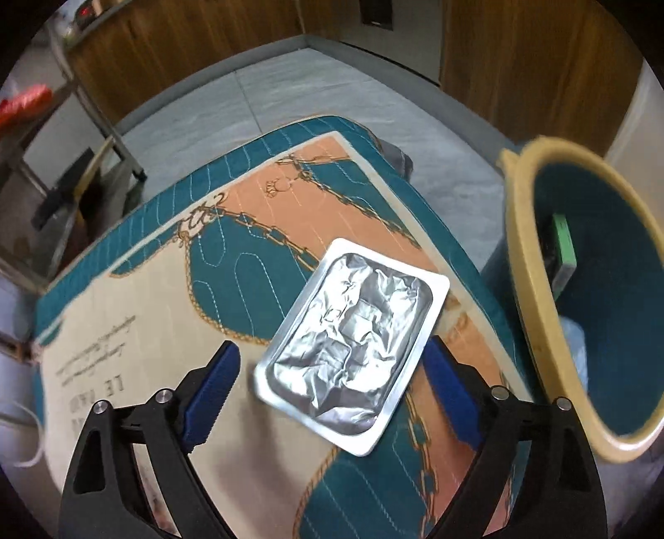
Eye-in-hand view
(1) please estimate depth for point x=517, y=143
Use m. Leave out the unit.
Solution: 0.344
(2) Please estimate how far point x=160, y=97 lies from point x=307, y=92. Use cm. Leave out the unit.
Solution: 93.2
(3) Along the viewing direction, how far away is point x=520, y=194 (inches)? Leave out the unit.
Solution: 4.3
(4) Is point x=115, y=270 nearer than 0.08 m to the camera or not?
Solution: no
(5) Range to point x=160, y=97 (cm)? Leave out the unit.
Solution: 89.0
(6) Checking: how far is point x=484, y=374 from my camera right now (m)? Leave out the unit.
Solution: 0.101
